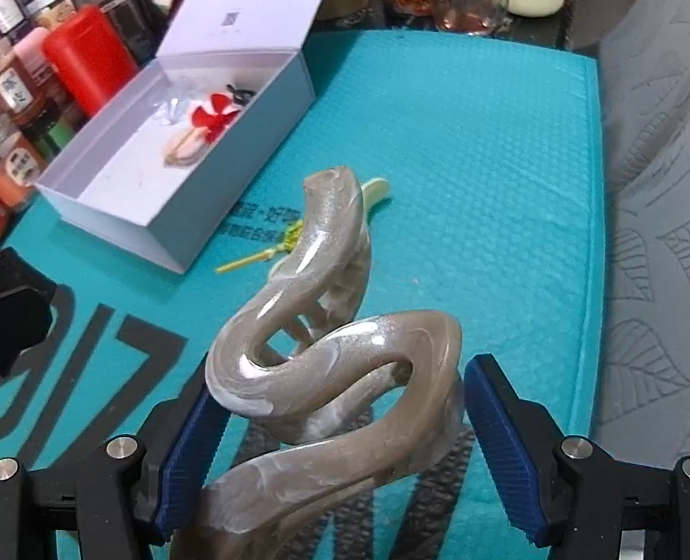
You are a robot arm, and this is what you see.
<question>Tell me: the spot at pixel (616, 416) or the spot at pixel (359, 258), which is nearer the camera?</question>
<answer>the spot at pixel (359, 258)</answer>
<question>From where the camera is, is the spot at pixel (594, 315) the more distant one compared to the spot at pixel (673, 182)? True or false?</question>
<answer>false</answer>
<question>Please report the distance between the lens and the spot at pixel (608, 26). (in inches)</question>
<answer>61.2 in</answer>
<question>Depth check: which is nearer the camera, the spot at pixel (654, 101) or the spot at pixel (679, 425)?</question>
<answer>the spot at pixel (679, 425)</answer>
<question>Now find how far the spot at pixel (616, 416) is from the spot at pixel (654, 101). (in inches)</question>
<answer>17.9 in</answer>
